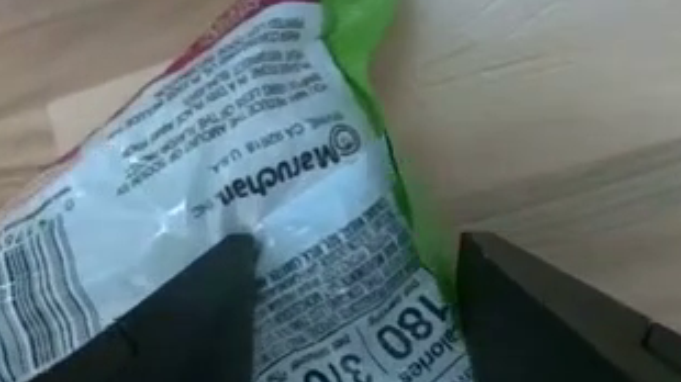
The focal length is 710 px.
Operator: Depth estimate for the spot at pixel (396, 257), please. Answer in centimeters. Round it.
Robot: 10 cm.
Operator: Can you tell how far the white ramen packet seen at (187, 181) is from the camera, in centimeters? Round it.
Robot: 10 cm.
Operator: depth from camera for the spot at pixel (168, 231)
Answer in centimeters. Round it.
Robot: 10 cm.
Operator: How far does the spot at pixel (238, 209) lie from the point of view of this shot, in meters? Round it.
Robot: 0.10 m.
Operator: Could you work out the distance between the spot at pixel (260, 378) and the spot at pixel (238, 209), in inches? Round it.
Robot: 1 in.
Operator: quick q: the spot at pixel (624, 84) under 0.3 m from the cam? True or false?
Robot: True.
